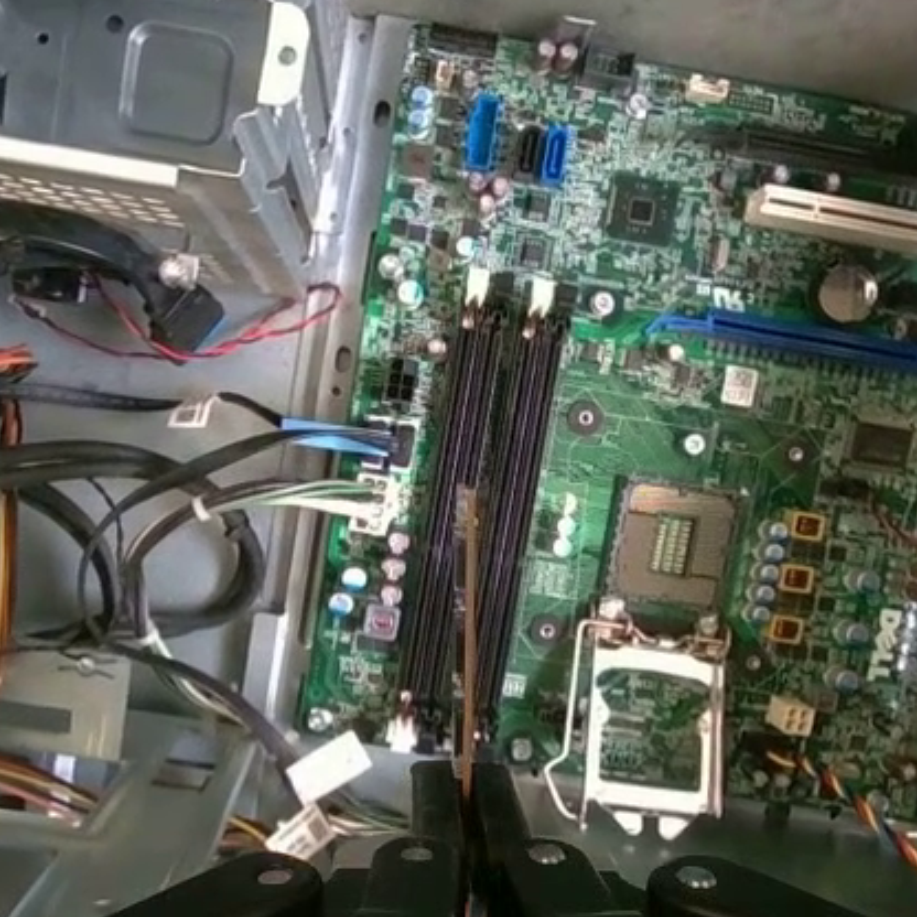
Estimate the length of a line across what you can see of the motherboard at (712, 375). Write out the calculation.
Real span ≈ 24.8 cm
Endpoints: (647, 815), (756, 85)
Apparent span = √((756 - 647)² + (815 - 85)²) = 738 px
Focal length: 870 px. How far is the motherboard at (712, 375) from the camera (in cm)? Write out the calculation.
Depth = focal length · real span / apparent span = 870 · 24.8 / 738 = 29.2 cm
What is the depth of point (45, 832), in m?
0.212
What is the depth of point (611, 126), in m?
0.290
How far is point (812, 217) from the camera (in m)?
0.282
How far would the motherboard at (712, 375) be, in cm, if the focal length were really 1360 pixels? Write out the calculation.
Depth = focal length · real span / apparent span = 1360 · 24.8 / 738 = 45.7 cm
